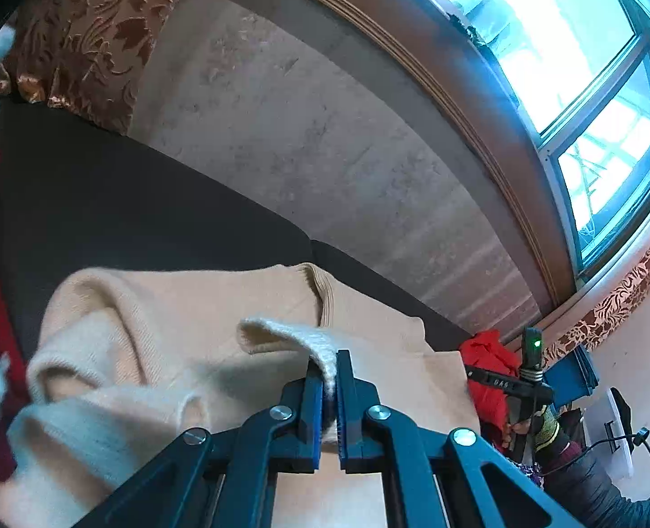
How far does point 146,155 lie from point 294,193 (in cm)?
25.5

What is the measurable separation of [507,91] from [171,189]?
0.58 metres

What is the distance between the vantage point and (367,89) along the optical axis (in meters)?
0.36

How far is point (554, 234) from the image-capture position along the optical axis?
568 mm

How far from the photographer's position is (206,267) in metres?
0.29

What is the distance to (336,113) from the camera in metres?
0.39

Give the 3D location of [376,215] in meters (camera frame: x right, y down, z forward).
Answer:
(0.095, -0.092, 0.510)

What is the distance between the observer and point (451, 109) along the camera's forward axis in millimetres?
380

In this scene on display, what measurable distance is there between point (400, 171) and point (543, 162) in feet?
1.17

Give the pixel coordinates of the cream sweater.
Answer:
(191,330)

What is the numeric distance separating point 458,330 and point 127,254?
2.709 feet

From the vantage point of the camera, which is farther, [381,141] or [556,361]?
[556,361]

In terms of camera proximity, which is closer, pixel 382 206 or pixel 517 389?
pixel 517 389

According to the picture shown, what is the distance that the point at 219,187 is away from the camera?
39.3cm

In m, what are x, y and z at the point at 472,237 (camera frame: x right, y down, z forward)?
(0.331, -0.063, 0.560)

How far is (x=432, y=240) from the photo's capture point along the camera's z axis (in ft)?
1.83

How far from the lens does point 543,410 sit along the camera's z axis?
24.2 centimetres

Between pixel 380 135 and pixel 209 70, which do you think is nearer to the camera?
pixel 209 70
